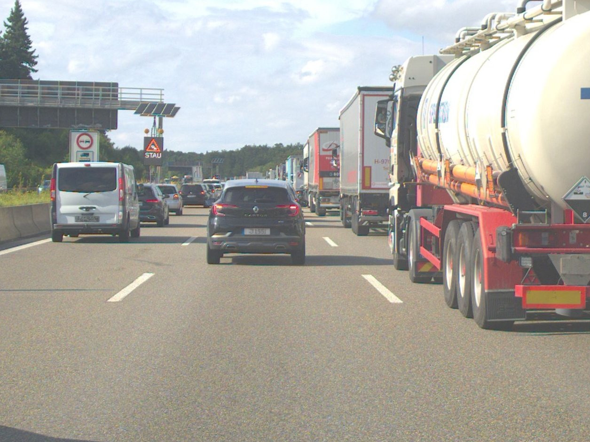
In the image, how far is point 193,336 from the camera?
51.6 feet

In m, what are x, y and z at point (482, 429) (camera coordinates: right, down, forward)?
(1.15, 1.28, 9.92)

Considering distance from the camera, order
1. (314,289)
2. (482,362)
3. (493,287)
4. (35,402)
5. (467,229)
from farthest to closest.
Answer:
1. (314,289)
2. (467,229)
3. (493,287)
4. (482,362)
5. (35,402)

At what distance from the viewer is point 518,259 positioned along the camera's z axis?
605 inches

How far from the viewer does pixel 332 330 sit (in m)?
16.5

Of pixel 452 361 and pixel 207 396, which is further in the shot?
pixel 452 361

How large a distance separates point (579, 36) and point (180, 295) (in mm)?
8196

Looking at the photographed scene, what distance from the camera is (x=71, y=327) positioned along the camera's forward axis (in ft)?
54.8

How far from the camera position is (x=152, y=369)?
510 inches

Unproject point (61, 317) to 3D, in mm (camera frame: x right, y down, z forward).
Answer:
(-2589, 1063, 17892)

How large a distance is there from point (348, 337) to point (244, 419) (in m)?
5.50

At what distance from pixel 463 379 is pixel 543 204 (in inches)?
113

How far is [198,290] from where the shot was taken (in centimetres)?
2237

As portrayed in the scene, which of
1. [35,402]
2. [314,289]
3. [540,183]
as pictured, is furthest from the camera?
[314,289]

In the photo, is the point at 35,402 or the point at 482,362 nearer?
the point at 35,402

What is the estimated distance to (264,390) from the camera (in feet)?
38.7

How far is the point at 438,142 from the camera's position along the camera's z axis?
24.5 metres

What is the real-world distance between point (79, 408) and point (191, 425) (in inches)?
39.9

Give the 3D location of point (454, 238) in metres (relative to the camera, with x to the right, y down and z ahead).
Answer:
(1.95, 0.21, 19.67)

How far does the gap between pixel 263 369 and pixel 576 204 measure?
143 inches

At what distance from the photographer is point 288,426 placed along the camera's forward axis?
10035 millimetres

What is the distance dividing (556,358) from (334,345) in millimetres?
2090

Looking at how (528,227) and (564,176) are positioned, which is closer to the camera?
(564,176)
